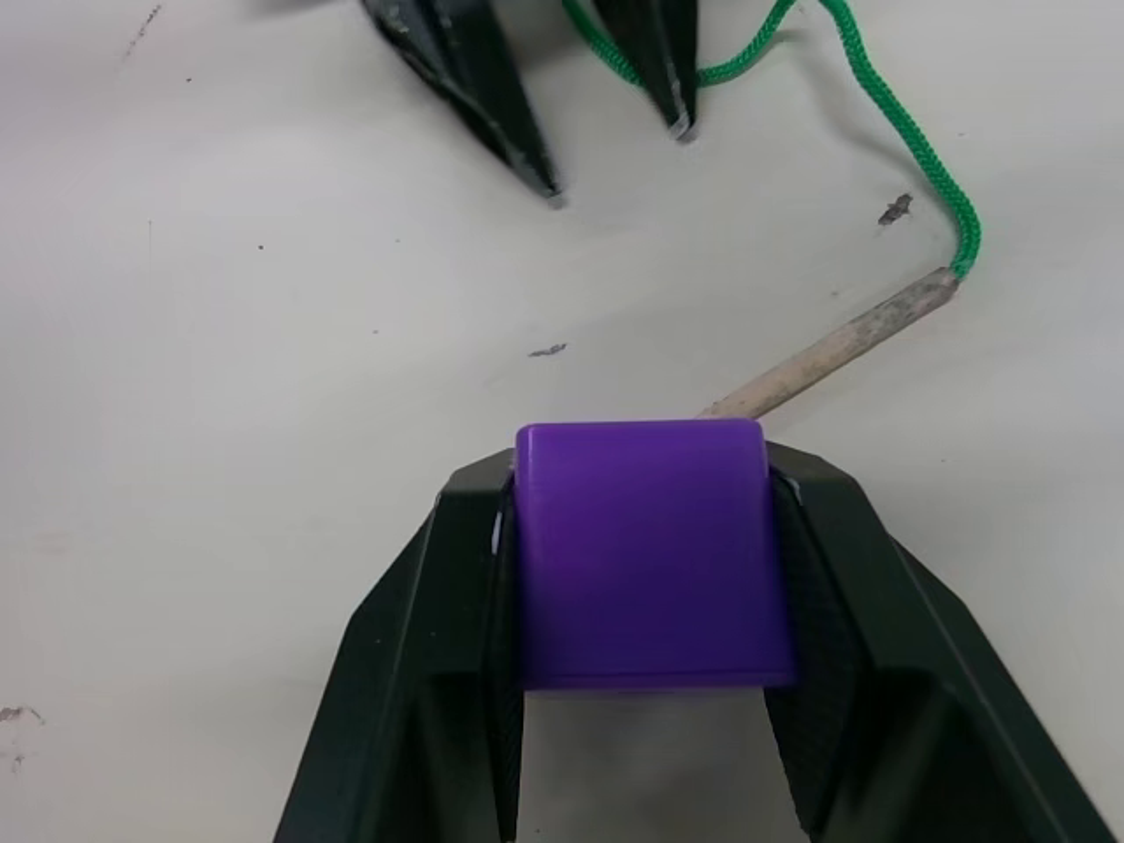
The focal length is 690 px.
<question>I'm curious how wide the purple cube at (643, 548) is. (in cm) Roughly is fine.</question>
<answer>approximately 3cm</answer>
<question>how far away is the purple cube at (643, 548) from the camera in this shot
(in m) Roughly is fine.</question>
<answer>approximately 0.07m</answer>
